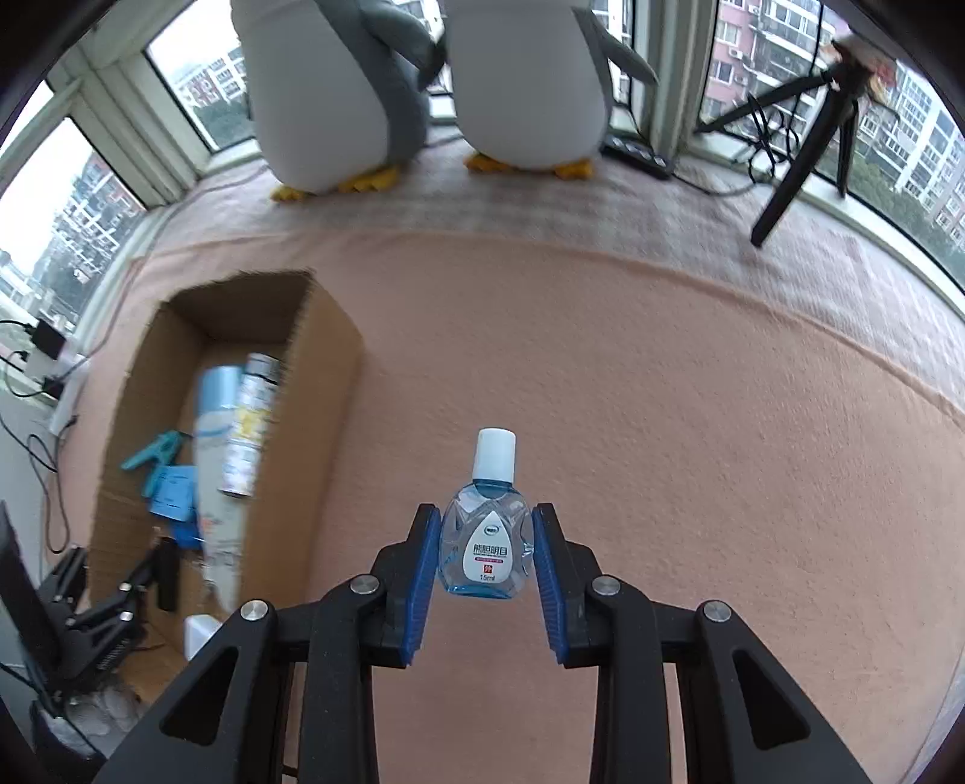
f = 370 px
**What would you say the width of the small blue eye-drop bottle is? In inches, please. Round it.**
1 in.

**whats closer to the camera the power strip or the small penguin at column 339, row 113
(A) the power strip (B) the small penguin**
B

